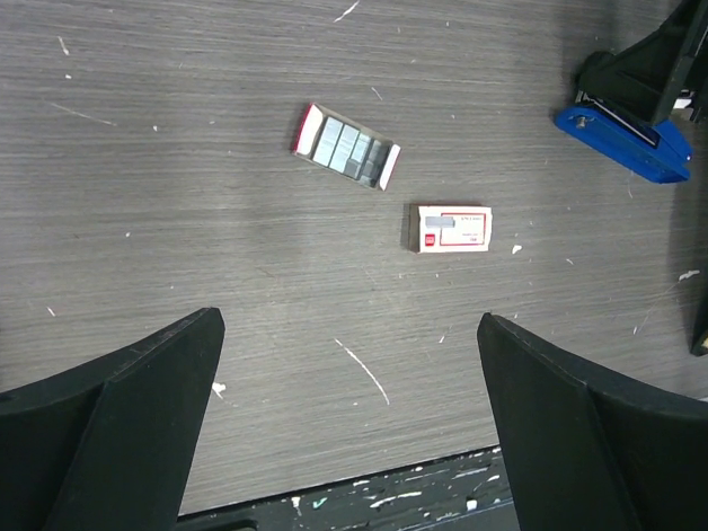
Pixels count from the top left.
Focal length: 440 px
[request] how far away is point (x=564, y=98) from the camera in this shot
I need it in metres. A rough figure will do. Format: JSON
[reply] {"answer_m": 0.39}
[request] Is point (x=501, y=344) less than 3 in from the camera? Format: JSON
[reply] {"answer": false}
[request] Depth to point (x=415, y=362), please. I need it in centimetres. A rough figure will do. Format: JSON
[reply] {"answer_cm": 38}
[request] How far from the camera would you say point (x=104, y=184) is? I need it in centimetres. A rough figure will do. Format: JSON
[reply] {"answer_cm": 29}
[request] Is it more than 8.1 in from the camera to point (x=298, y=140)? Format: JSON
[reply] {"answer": true}
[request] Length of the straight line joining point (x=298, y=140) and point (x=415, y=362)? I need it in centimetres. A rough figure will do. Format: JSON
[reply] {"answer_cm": 21}
